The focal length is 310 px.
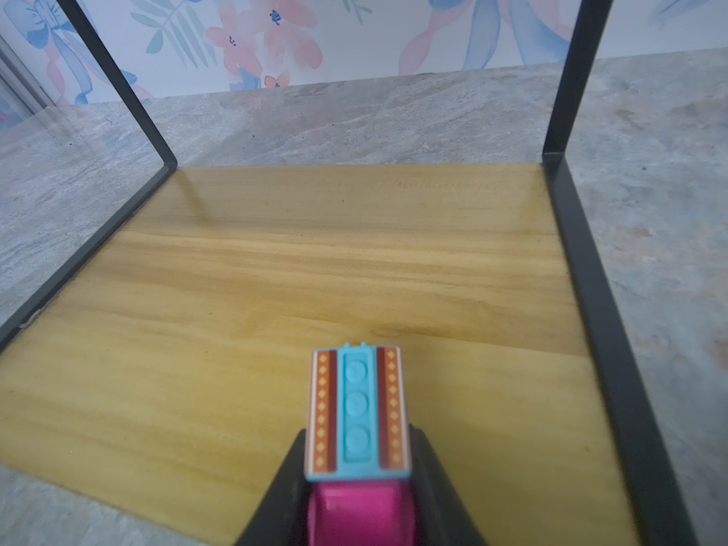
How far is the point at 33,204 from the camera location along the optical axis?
10.96 inches

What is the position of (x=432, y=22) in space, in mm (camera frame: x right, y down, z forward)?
(72, -247, 323)

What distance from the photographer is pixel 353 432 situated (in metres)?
0.07

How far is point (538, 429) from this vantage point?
0.10 meters

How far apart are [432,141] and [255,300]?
0.583 feet

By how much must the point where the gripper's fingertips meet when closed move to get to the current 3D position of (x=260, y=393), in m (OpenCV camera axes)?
(-0.039, -0.005, 0.028)

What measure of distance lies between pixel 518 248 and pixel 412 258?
5.1cm

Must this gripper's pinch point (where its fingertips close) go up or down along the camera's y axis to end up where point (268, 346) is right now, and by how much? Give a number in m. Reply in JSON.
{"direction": "up", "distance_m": 0.020}

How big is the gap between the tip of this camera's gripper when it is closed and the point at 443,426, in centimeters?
3.1

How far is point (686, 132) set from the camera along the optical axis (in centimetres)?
20.3

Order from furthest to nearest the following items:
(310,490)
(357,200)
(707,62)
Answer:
(707,62)
(357,200)
(310,490)

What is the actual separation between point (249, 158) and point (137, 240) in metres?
0.11

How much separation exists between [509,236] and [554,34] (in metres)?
0.28

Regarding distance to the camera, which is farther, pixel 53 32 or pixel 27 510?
pixel 53 32

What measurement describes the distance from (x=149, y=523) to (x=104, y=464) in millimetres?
27

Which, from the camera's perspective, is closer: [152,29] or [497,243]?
[497,243]

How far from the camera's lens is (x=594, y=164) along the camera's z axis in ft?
0.64

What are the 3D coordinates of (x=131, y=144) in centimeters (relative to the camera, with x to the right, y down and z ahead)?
(-25.3, -13.1, 33.0)

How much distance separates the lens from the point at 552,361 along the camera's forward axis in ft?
0.37

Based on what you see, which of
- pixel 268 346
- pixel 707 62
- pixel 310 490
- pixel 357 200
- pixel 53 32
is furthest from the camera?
pixel 53 32

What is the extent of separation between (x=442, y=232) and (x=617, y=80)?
0.768ft

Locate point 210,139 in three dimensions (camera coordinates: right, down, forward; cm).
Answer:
(-15.4, -12.5, 30.6)

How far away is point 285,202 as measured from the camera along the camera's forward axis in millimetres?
201

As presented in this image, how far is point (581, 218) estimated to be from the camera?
0.15 meters

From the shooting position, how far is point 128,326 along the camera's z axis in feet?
0.51

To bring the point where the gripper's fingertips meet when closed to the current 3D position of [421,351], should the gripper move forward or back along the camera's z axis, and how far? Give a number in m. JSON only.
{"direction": "forward", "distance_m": 0.029}

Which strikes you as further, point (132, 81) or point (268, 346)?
point (132, 81)
